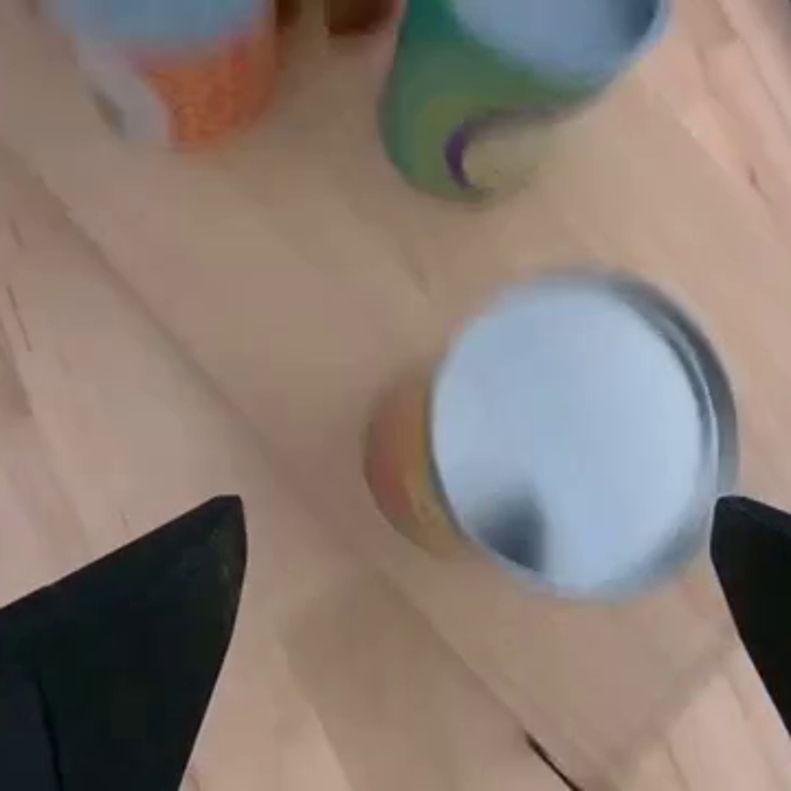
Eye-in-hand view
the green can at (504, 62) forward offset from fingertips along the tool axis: 98mm
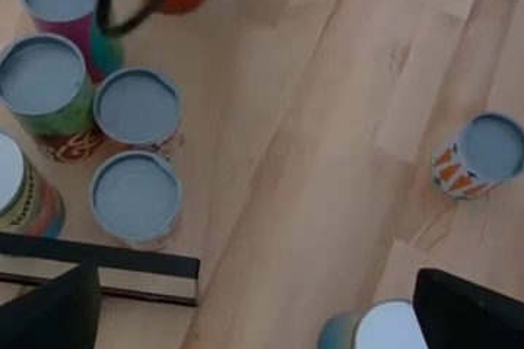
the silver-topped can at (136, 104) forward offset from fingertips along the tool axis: 261mm
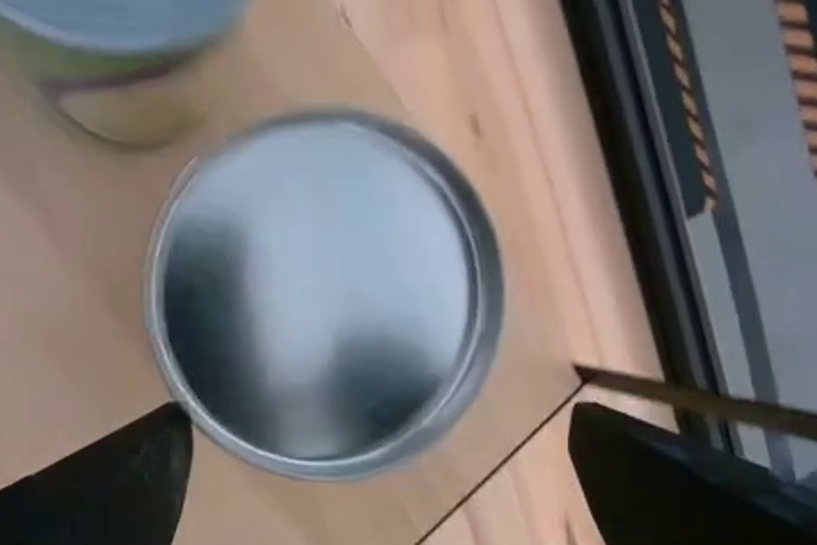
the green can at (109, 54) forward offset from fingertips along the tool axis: 28mm
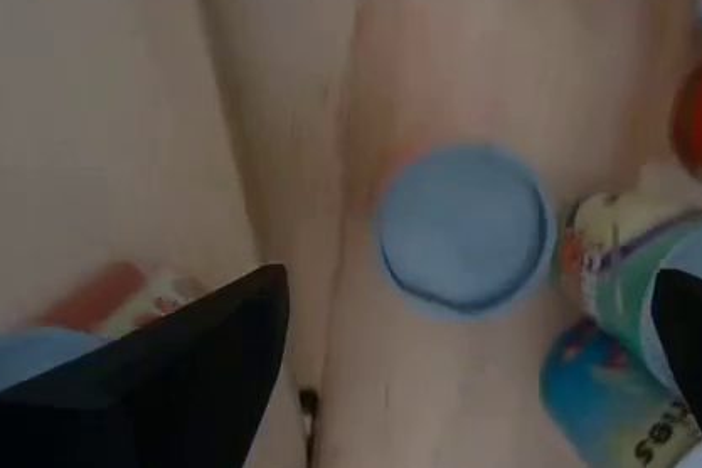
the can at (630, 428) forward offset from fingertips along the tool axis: 62mm
